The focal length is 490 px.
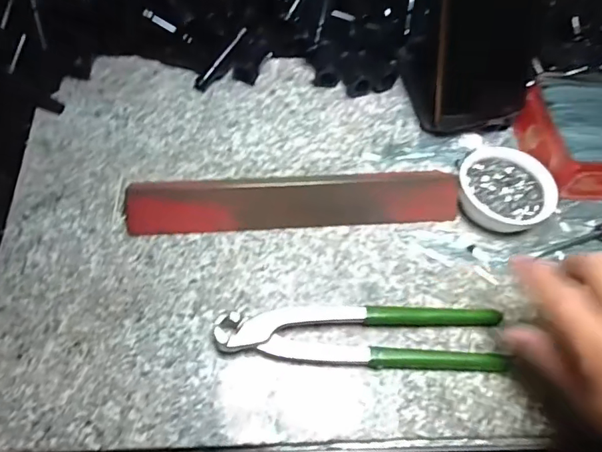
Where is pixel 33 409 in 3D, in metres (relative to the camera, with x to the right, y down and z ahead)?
(-0.170, 0.117, 0.297)

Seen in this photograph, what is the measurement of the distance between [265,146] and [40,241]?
0.199 metres

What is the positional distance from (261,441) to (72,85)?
1.167 feet

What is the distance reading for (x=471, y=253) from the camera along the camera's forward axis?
1.300 feet

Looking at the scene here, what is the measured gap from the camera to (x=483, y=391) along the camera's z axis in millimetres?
341

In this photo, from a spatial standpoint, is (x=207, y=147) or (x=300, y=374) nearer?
(x=300, y=374)

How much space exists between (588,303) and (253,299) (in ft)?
0.670

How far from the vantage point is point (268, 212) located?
0.381 m

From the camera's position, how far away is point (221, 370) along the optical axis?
1.064ft

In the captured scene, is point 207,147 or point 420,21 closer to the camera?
point 207,147

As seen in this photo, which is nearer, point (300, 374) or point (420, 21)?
point (300, 374)

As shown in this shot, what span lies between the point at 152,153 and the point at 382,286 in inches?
8.68

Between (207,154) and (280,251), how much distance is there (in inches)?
4.39

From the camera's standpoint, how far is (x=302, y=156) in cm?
42.8

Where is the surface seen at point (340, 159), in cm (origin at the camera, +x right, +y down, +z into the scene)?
(3.4, -5.8, 43.2)

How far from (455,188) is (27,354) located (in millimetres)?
340

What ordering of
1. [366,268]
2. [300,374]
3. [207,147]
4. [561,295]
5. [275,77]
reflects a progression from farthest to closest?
1. [275,77]
2. [207,147]
3. [366,268]
4. [300,374]
5. [561,295]

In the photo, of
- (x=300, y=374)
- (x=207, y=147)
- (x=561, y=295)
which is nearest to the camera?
(x=561, y=295)

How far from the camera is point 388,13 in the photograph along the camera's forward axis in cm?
49.3

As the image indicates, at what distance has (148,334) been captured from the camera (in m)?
0.329

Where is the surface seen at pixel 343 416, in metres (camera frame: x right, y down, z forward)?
(0.027, 0.123, 0.318)

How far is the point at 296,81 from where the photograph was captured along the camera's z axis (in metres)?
0.476

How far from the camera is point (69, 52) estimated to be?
1.430 feet
